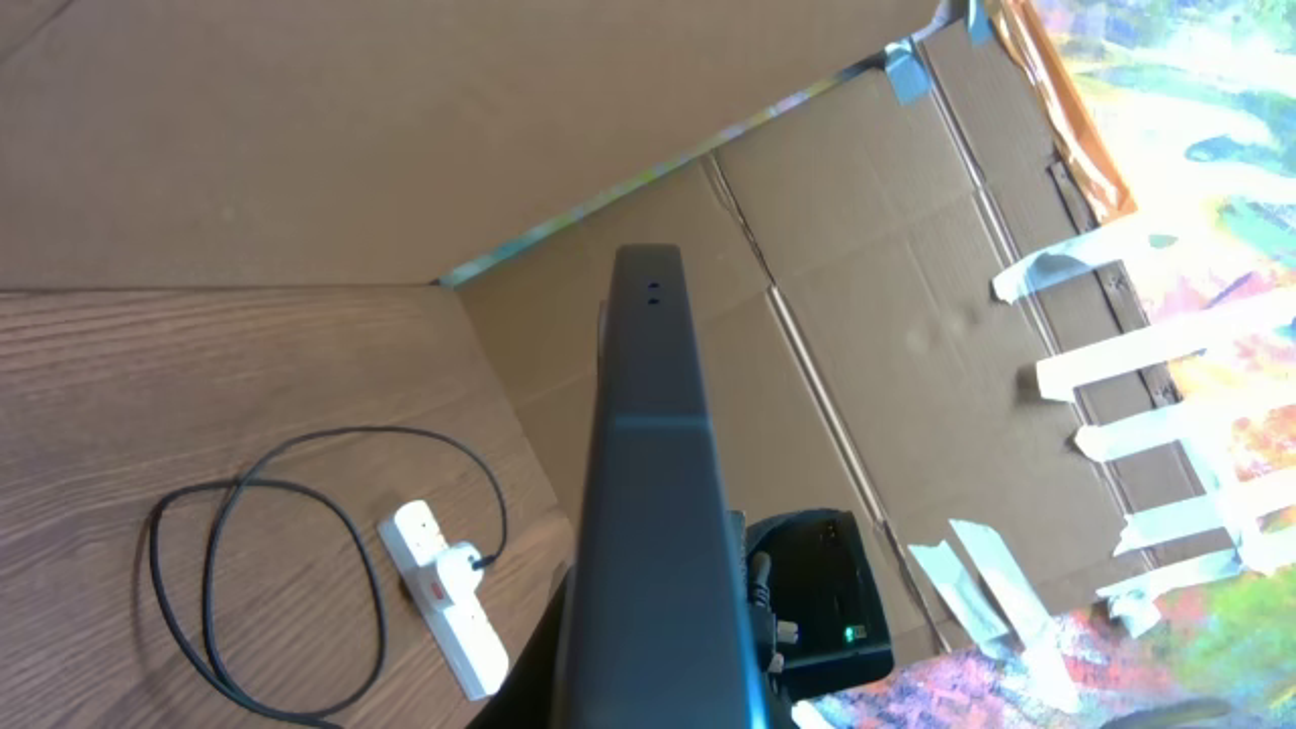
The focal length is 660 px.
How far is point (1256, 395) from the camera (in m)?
0.85
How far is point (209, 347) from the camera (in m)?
0.55
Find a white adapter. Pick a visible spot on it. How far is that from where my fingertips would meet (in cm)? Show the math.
Where the fingertips would meet: pixel (643, 598), depth ≈ 9.5 cm
White adapter: pixel (434, 565), depth ≈ 62.9 cm
Ahead = object depth - fingertip depth = 62.9 - 9.5 = 53.4 cm
Right of the fingertips ≈ -20.6 cm
Down from the fingertips ≈ 15.8 cm
Straight-line distance = sqrt(ahead^2 + right^2 + down^2) = sqrt(53.4^2 + (-20.6)^2 + 15.8^2) = 59.4 cm
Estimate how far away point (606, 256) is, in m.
0.98
